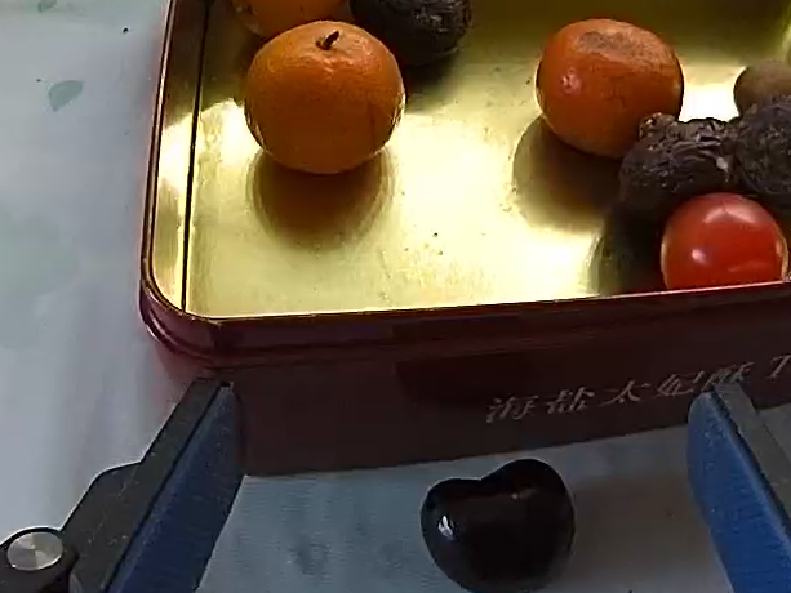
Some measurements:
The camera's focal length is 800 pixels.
Could you tell me the width of the large orange @ (320, 87)? A rough figure will do.
Answer: 40 mm
Which one is deeper in the image, the dark fruit @ (500, 535) or the large orange @ (320, 87)?
Answer: The large orange
